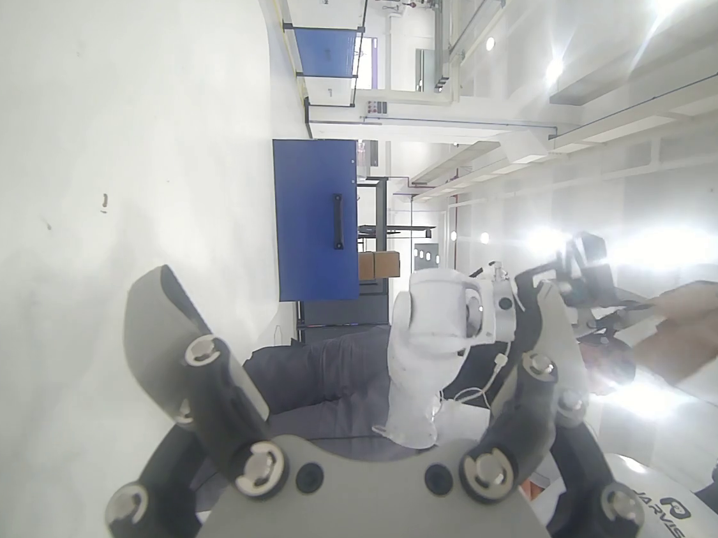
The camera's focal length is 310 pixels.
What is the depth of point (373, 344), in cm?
100.2
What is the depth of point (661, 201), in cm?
418.6
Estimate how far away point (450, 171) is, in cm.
786.0
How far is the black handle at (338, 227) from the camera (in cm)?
75.8
